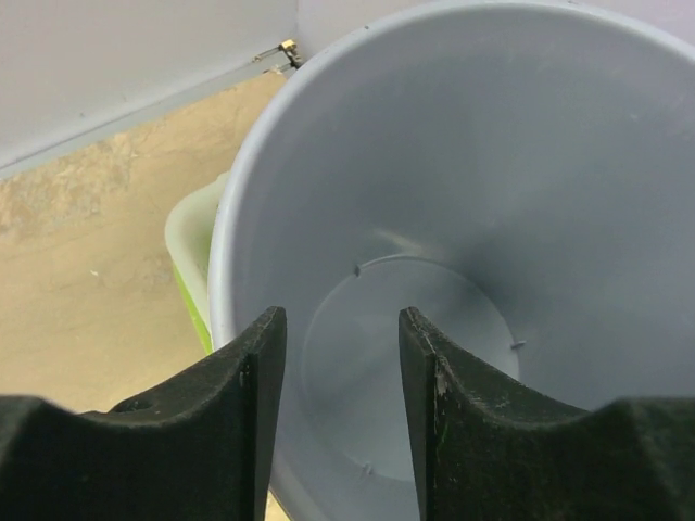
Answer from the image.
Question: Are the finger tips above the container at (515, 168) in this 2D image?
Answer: No

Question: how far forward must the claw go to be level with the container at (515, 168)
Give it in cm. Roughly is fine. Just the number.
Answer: 9

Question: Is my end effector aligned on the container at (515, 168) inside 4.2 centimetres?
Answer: No

